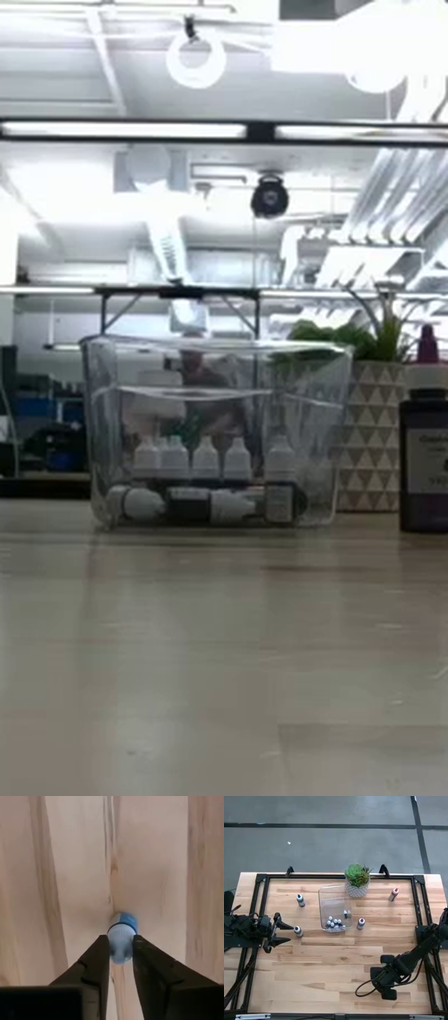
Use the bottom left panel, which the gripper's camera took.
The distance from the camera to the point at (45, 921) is 0.146 m.
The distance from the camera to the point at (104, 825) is 0.126 m.
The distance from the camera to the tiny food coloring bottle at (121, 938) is 0.106 m.
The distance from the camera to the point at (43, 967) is 0.155 m.
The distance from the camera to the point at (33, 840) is 0.132 m.
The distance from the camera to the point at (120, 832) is 0.126 m.
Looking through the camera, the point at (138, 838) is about 0.126 m away.
